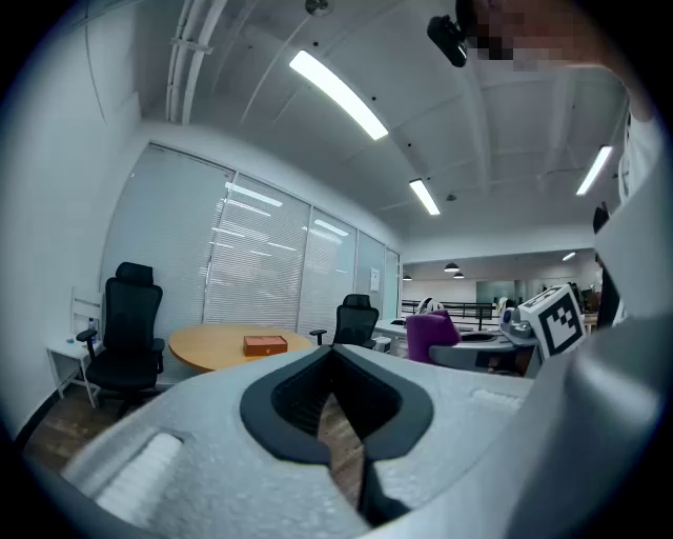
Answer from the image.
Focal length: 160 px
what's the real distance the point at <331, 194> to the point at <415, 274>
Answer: Estimated: 16.5 feet.
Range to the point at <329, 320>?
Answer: Roughly 8.0 feet from the viewpoint.
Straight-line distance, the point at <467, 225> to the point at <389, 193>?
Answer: I'd say 8.0 feet.
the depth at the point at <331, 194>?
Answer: 8.7 feet, roughly.
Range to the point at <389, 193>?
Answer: 11.7 feet, roughly.
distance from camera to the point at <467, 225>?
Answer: It's 11.8 feet away.
